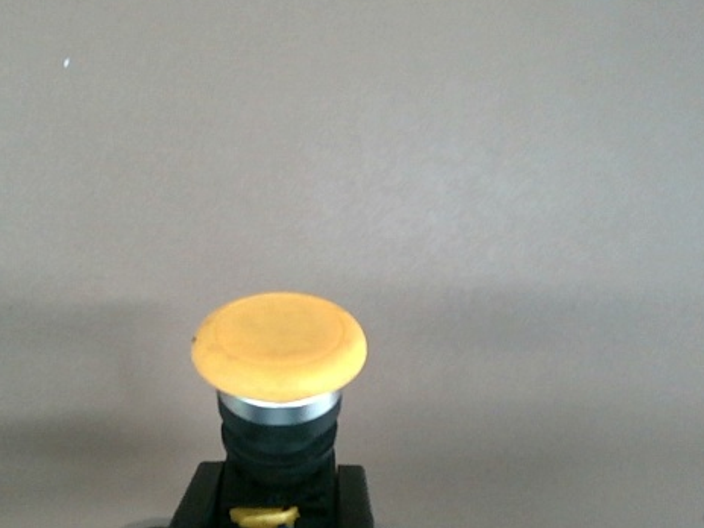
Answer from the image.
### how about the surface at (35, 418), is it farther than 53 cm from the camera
no

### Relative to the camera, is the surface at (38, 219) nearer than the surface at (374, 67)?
yes

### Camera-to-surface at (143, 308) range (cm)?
25.3

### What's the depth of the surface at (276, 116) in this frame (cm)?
26.7

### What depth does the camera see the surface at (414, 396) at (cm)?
29.5

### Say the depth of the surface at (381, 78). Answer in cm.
28.1

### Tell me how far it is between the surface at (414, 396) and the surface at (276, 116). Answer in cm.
15.1

